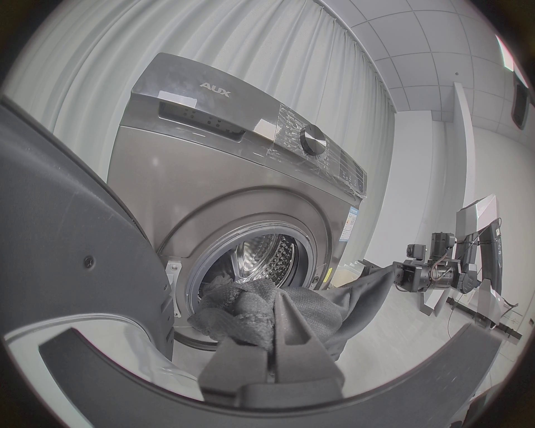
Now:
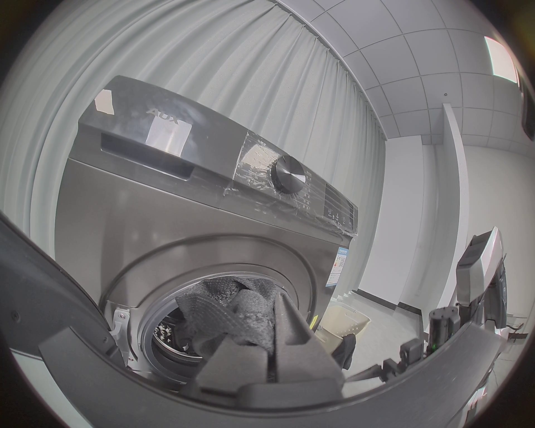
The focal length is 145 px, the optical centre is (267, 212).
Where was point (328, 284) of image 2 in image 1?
[341, 239]
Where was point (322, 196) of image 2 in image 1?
[338, 160]
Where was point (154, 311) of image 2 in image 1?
[206, 257]
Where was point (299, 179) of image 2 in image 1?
[321, 143]
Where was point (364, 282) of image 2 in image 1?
[370, 251]
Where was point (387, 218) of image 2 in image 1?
[394, 190]
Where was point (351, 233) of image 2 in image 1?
[361, 194]
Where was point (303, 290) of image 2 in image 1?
[321, 241]
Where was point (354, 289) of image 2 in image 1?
[359, 259]
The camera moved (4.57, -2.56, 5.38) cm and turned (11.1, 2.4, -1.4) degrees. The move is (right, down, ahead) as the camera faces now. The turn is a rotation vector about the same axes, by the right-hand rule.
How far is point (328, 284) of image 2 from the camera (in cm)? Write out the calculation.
Same point in image 1: (341, 239)
Lens distortion: too large to triangulate
Depth by eye ≈ 34.5 cm
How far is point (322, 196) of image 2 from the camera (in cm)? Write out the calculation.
Same point in image 1: (338, 160)
Lens distortion: too large to triangulate
Depth by eye ≈ 28.2 cm
